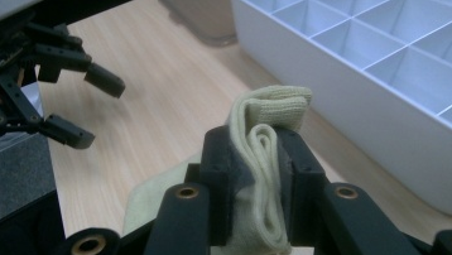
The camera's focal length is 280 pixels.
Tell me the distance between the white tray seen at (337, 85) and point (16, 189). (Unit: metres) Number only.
1.223
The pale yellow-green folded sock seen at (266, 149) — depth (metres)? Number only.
0.090
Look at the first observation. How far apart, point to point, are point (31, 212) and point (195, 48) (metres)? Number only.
0.320
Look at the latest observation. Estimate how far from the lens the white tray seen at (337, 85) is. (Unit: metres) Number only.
0.208
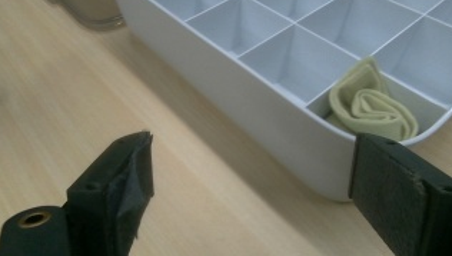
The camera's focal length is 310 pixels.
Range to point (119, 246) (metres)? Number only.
0.071
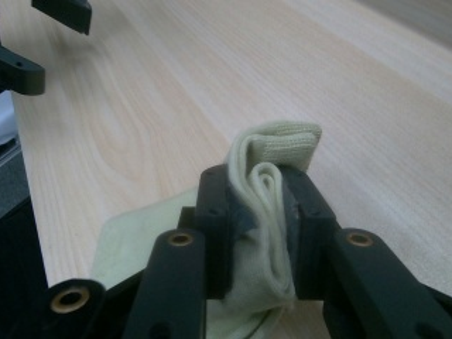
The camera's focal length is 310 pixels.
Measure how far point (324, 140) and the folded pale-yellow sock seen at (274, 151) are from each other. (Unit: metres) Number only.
0.055
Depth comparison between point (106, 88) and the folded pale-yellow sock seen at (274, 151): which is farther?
point (106, 88)
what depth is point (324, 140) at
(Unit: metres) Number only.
0.137
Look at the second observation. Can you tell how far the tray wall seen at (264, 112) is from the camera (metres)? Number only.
0.192
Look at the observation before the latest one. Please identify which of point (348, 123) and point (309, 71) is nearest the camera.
point (348, 123)
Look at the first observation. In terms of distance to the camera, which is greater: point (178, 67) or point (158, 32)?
point (158, 32)
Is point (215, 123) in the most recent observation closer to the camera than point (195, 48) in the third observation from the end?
yes
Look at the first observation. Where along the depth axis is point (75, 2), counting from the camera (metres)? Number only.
0.543
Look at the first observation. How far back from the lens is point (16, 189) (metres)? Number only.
1.019
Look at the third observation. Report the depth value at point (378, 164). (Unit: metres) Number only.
0.125
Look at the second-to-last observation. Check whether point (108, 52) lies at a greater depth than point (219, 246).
yes
